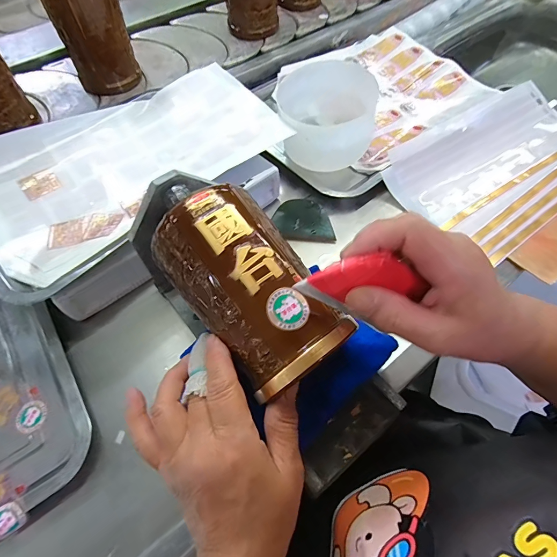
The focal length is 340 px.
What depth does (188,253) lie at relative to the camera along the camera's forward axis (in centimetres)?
23.5

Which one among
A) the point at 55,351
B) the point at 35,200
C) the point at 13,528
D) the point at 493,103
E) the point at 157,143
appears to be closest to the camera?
the point at 13,528

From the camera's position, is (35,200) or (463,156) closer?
(35,200)

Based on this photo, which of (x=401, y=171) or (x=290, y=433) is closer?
(x=290, y=433)

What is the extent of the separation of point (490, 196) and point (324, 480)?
1.275 feet

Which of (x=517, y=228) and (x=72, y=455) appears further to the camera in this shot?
(x=517, y=228)

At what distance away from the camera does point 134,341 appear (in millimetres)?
369

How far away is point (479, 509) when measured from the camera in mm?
193

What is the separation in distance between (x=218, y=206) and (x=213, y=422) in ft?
0.465

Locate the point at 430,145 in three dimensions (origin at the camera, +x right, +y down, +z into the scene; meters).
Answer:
(0.201, -0.176, 0.453)

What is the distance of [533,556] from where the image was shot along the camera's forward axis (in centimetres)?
16.0

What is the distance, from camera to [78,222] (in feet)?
1.187

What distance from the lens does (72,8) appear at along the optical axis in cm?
42.2

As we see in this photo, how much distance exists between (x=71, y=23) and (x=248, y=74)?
240mm

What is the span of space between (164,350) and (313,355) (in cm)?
21.4

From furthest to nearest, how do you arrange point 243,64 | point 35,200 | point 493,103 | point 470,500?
point 243,64 > point 493,103 > point 35,200 > point 470,500

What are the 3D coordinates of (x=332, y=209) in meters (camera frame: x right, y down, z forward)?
(0.069, -0.089, 0.437)

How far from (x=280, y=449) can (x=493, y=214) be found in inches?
15.02

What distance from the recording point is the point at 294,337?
235mm

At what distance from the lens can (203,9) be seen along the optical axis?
24.80 inches

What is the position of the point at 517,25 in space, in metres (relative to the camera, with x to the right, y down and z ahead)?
(0.566, -0.600, 0.813)

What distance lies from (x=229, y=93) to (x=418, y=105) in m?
0.296

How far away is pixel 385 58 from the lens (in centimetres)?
59.5
